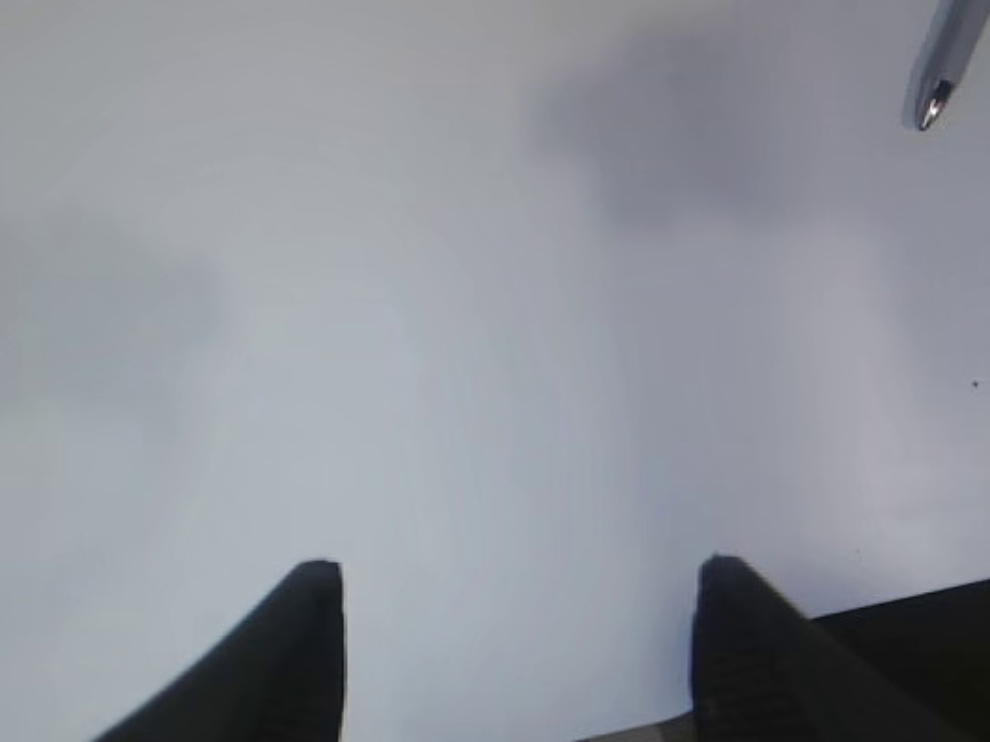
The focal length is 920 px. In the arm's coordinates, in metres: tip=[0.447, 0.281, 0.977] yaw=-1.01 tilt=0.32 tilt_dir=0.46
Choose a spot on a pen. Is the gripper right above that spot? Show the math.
Pen: pixel (942, 86)
Going straight down, the gripper lands at: (491, 444)
Error right in the image: about 0.151 m
Error up in the image: about 0.122 m
Image right, in the arm's axes = (cos(yaw), sin(yaw)) = (cos(-1.01), sin(-1.01)) = (0.532, -0.847)
Image up, in the arm's axes = (-sin(yaw), cos(yaw)) = (0.847, 0.532)
Move = error right * image right + error up * image up = 0.151 * (0.532, -0.847) + 0.122 * (0.847, 0.532) = (0.184, -0.063) m
New position = tip + move = (0.447, 0.281) + (0.184, -0.063) = (0.631, 0.218) m
Length of the move = sqrt(0.184^2 + (-0.063)^2) = 0.194 m
Lined up (within 0.02 m)? 0.194 >= 0.02, so no
